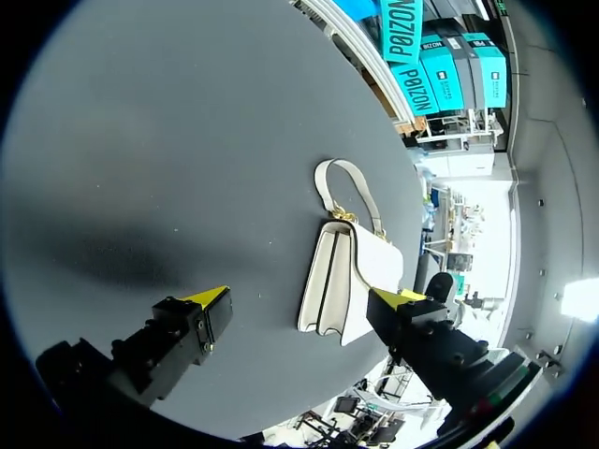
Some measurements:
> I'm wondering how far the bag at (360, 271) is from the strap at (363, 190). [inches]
Somewhere around 6.1 in.
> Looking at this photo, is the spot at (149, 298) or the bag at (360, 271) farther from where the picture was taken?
That's the bag at (360, 271).
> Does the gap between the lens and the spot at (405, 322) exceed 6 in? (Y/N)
N
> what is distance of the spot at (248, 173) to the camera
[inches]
It's about 6.7 in away.
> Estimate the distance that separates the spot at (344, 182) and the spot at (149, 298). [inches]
About 10.7 in apart.
